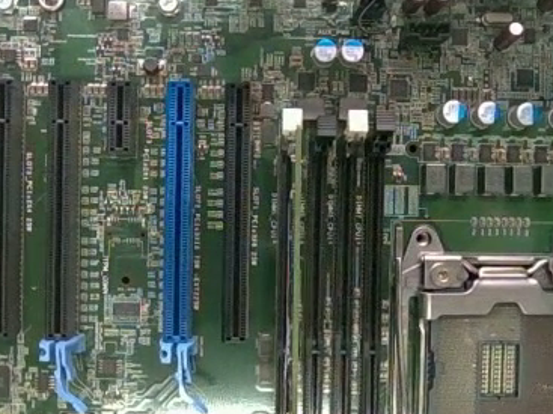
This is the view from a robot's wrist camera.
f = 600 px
Prompt: Give the depth of the empty CPU socket at pixel x=505, y=365 relative to the camera. Round it. Tell me briefly.
Response: 21 centimeters from the camera.

Prompt: What's the depth to point x=163, y=92? Round it. Tell me briefly.
Response: I'd say 21 centimeters.

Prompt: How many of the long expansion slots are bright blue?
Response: There is one bright blue slot.

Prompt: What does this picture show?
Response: It shows a close-up view from above of a computer motherboard with its expansion slots, memory slots and part of a processor socket.

Prompt: What depth does the camera see the motherboard at pixel x=130, y=274 at? Round it. Tell me briefly.
Response: The camera is 21 centimeters from the motherboard at pixel x=130, y=274.

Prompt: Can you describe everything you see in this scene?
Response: A green circuit board crowded with small electronic parts fills the view. Long black slots and a bright blue one run vertically on the left, with memory slots standing upright near the middle. At the lower right, a metal frame surrounds a processor socket, and small round silver-and-blue capacitors are scattered along the top.

